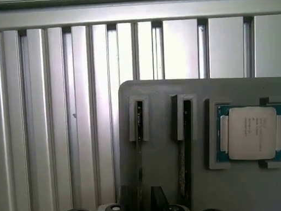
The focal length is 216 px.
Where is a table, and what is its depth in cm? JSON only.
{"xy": [58, 107], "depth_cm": 19.7}
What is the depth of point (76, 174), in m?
0.202
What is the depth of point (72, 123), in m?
0.200
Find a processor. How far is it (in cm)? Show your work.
Pixel: (251, 132)
Edges: (250, 106), (250, 160)
Span in the image = 160 − 106 = 54 px
Physical span ≈ 4.3 cm
Distance from the camera = focal length × physical span / span in the image = 216 × 4.3 / 54 = 17.2 cm
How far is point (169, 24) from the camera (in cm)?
18.8
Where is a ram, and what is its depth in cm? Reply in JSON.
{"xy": [139, 130], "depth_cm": 16.5}
